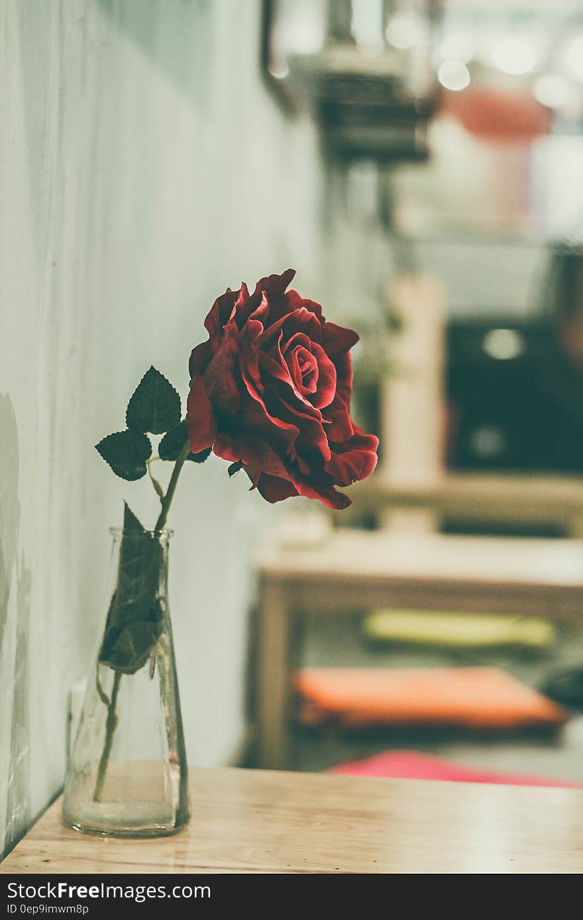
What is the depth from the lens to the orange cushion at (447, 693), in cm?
247.3
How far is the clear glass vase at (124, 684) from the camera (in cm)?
107.8
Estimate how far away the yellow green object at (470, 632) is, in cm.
320.5
